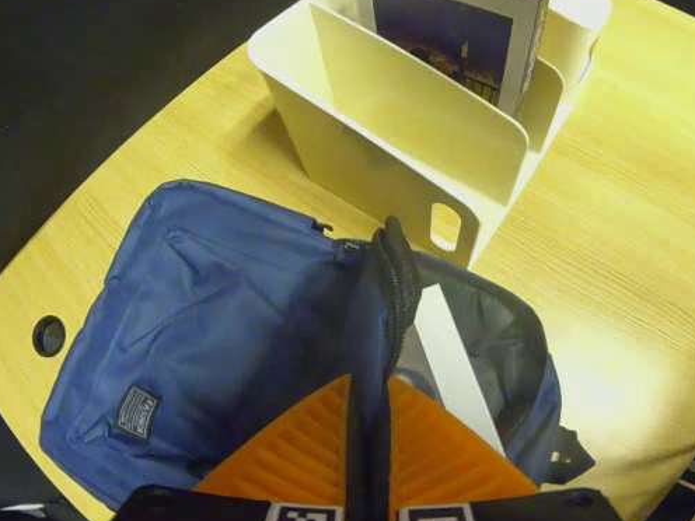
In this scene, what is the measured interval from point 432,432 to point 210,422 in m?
0.267

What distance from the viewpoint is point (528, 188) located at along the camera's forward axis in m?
0.457

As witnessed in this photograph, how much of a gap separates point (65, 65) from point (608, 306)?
63.3 centimetres

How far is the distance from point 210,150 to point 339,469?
0.520 meters

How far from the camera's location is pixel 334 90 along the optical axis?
460 mm

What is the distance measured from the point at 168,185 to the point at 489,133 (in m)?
0.291

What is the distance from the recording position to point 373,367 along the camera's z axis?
0.141 metres

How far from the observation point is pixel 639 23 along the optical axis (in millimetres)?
532

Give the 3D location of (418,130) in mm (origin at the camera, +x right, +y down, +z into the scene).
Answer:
(71, -147, 428)

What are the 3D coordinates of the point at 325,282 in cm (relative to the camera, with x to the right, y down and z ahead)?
(-1.8, 2.1, 37.2)

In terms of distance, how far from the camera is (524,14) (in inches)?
9.92

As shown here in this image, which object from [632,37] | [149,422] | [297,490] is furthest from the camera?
[632,37]

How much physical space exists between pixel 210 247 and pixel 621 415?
0.423 m

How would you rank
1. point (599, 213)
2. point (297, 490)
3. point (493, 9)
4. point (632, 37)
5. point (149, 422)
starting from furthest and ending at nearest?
point (632, 37) > point (599, 213) > point (149, 422) > point (493, 9) > point (297, 490)

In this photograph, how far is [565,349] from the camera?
391mm

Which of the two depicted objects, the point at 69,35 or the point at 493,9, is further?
the point at 69,35

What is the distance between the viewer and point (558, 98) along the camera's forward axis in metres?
0.375

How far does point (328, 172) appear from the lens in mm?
447

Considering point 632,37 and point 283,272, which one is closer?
point 283,272

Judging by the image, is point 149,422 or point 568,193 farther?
point 568,193

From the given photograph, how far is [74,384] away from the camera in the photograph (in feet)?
1.065

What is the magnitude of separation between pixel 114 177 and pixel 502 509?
1.976ft

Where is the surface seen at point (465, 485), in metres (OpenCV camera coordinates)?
(0.026, 0.058, 0.087)
